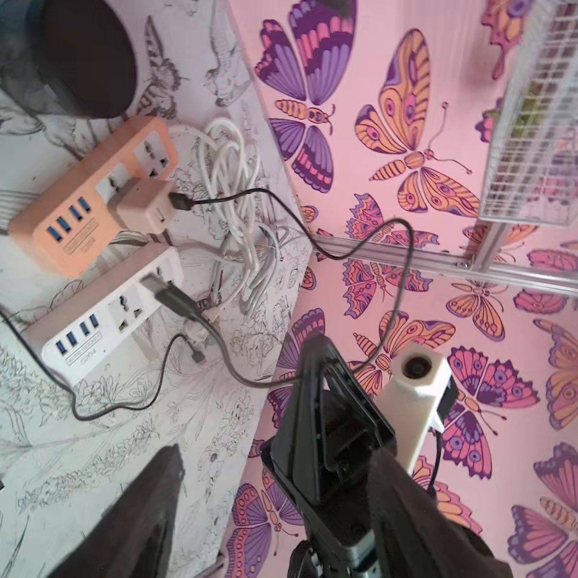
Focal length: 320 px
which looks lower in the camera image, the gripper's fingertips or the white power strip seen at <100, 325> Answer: the gripper's fingertips
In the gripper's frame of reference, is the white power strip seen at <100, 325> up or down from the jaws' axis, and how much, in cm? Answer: down 7.3 cm
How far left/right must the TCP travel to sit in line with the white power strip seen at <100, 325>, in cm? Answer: left 15.6 cm
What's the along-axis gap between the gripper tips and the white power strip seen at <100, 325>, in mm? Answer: 178 mm
